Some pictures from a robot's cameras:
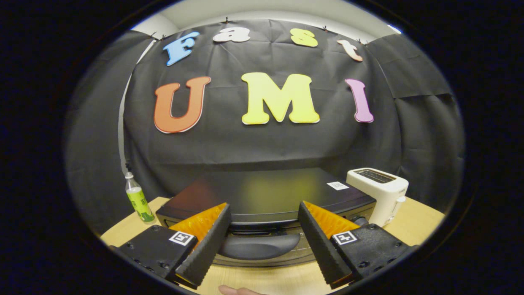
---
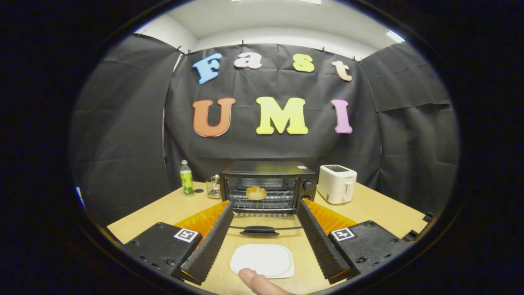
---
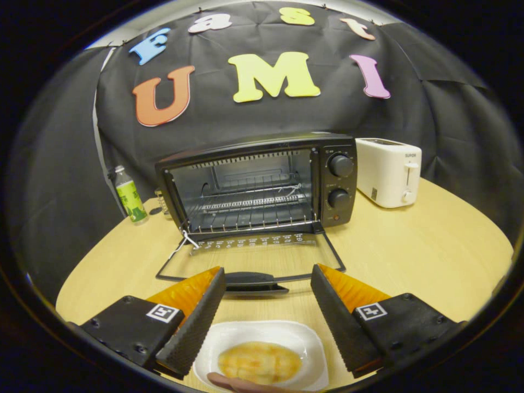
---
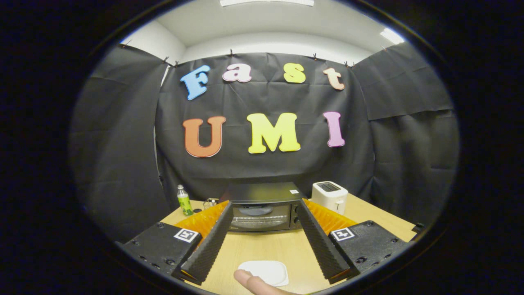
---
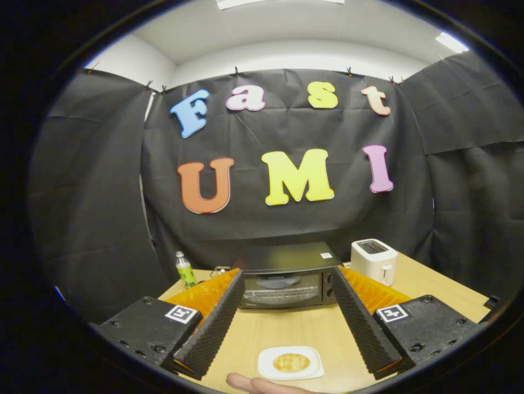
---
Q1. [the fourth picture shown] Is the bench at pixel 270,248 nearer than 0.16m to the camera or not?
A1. nope

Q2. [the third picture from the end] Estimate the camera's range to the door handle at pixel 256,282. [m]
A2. 0.181

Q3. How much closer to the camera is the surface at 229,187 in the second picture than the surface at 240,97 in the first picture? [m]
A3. 0.108

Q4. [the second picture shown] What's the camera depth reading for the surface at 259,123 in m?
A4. 0.839

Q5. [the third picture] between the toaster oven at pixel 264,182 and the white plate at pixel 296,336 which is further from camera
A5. toaster oven

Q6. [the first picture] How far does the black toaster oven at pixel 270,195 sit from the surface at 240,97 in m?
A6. 0.493

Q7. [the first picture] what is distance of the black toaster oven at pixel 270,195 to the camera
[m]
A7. 0.203

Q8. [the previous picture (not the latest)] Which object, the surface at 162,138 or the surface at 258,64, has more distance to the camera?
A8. surface at 258,64

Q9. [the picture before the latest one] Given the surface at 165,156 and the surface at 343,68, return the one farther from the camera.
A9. surface at 343,68

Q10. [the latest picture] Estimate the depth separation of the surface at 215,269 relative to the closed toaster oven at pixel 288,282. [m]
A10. 0.380

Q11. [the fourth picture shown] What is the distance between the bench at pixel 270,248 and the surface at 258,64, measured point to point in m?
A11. 1.351

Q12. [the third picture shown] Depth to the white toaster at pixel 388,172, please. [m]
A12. 0.303

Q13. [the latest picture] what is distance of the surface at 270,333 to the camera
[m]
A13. 0.351

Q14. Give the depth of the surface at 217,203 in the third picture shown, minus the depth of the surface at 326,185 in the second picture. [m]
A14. -0.146

